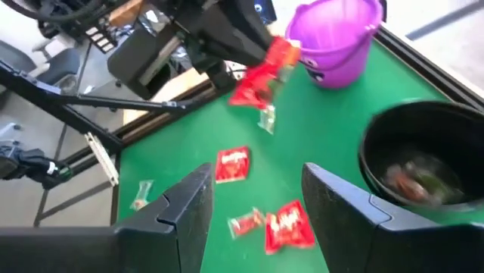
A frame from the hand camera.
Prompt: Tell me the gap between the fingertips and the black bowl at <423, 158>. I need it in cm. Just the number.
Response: 37.3

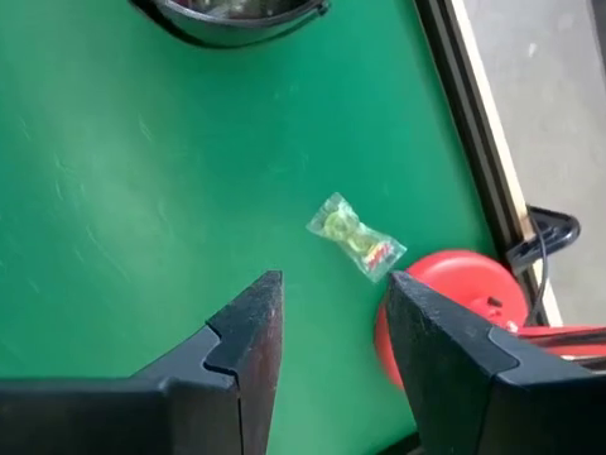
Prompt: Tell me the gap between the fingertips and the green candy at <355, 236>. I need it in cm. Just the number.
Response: 24.6

